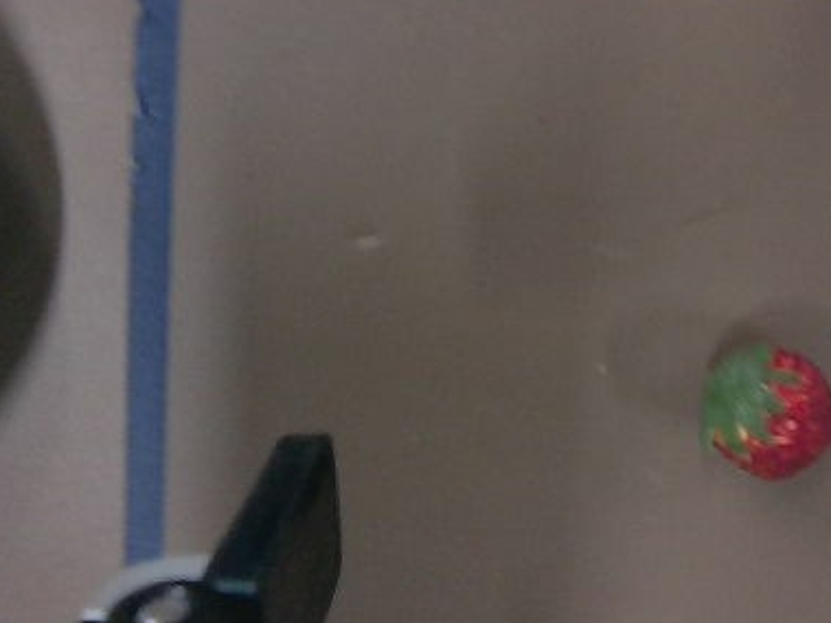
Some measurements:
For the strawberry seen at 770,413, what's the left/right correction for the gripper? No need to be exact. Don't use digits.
thirty-seven millimetres right
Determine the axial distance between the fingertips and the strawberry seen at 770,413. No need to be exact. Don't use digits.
seventy-eight millimetres
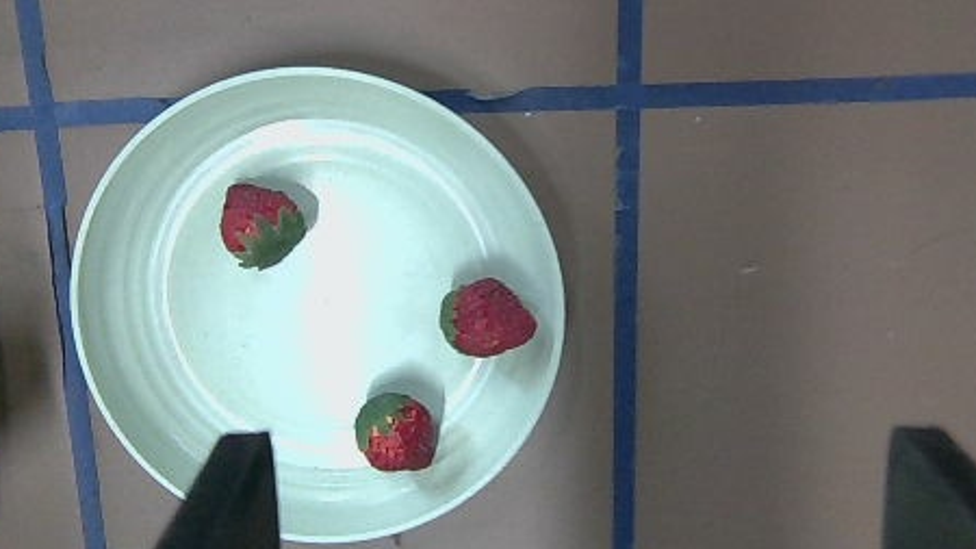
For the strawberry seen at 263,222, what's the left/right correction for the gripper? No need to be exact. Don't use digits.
one hundred nine millimetres left
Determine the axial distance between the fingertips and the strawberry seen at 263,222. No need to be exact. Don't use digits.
two hundred twenty-eight millimetres
